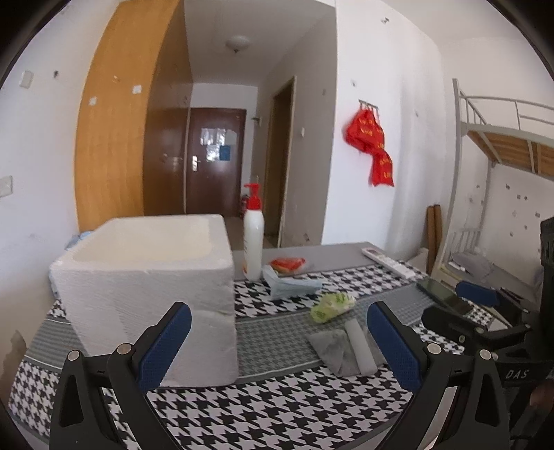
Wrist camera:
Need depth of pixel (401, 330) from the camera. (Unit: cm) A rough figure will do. 8 centimetres
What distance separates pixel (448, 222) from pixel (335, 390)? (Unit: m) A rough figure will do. 1.44 metres
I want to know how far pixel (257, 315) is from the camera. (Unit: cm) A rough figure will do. 34 centimetres
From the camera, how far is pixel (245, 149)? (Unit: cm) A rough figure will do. 358 centimetres
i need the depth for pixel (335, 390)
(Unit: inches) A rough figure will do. 8 inches
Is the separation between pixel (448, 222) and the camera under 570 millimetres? No
